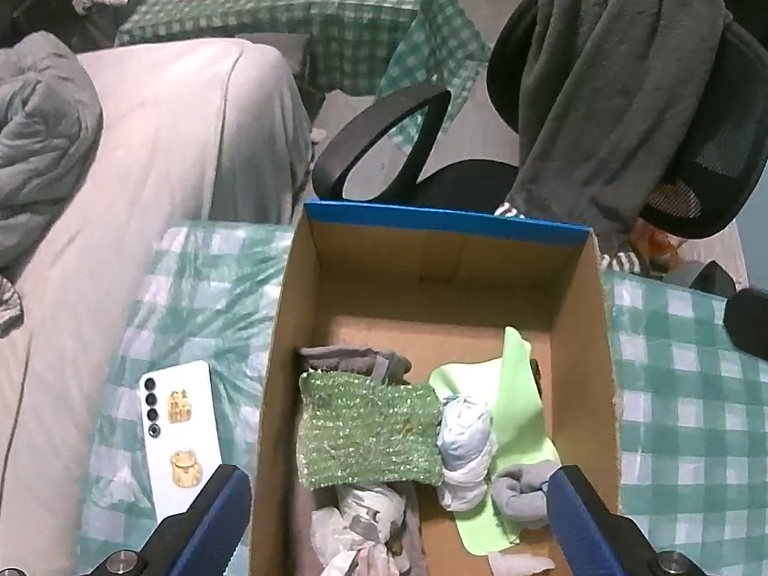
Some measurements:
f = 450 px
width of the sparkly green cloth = 9.7 centimetres.
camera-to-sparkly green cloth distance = 29.7 centimetres.
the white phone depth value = 36.2 centimetres.
